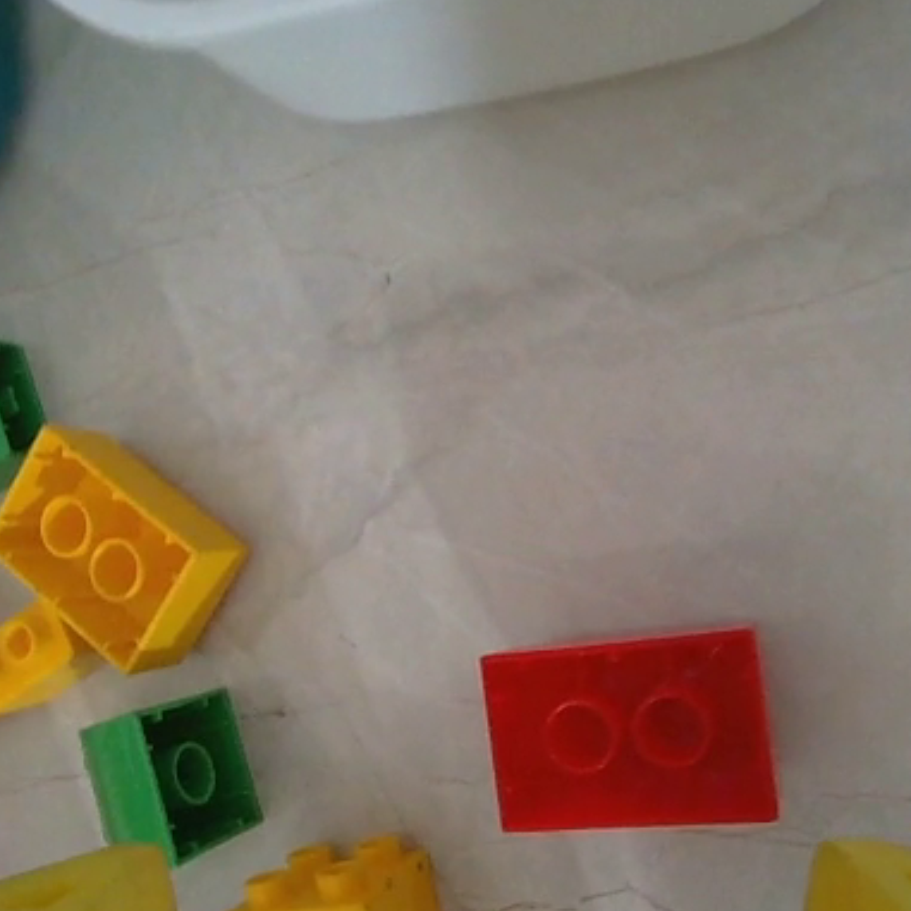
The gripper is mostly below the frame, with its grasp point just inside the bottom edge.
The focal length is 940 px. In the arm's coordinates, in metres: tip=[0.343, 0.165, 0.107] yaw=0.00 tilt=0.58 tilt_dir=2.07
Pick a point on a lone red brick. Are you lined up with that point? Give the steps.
Lone red brick: pixel (630, 730)
Where the gripper would land: (613, 759)
Offset right in the picture ≈ 0.002 m
Offset up in the picture ≈ 0.005 m
Picture right, in the arm's axes = (cos(yaw), sin(yaw)) = (cos(0.00), sin(0.00)) = (1.000, 0.000)
Picture up, in the arm's axes = (-sin(yaw), cos(yaw)) = (0.000, 1.000)
Move = offset right × picture right + offset up × picture up = 0.002 × (1.000, 0.000) + 0.005 × (0.000, 1.000) = (0.002, 0.005) m
New position = tip + move = (0.343, 0.165) + (0.002, 0.005) = (0.345, 0.170) m
Length of the move = √(0.002² + 0.005²) = 0.005 m
Lined up (within 0.02 m)? 0.005 < 0.02, so yes
